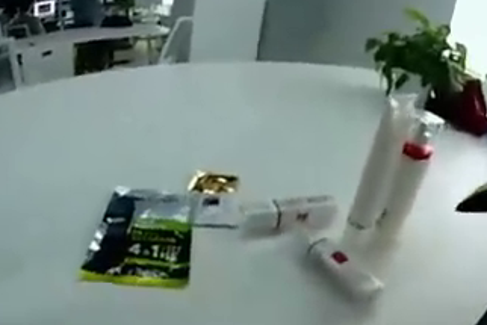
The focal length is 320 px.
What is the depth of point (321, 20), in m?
2.902
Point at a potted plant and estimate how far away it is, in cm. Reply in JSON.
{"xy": [424, 55], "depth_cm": 89.5}
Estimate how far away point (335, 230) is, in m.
0.403
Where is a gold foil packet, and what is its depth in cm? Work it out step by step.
Position in the image: (212, 183)
Edges: (190, 180), (238, 185)
Apparent size = √((238 − 190)² + (185 − 180)²) = 48 px
Actual size ≈ 7.0 cm
Distance from the camera = focal length × actual size / apparent size = 320 × 7.0 / 48 = 46.7 cm
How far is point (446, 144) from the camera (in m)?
0.792
